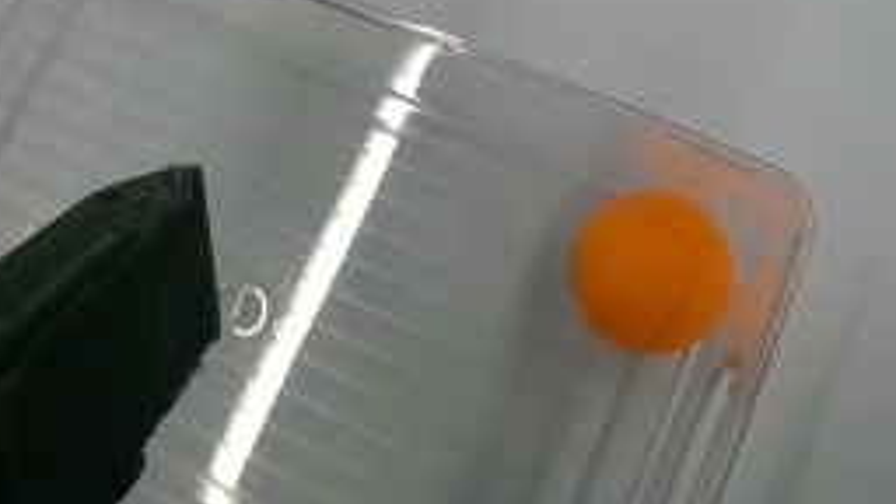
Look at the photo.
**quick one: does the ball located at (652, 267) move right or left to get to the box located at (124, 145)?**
Left.

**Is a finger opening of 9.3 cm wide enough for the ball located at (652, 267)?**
Yes.

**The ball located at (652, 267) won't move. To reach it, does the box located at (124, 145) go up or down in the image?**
Down.

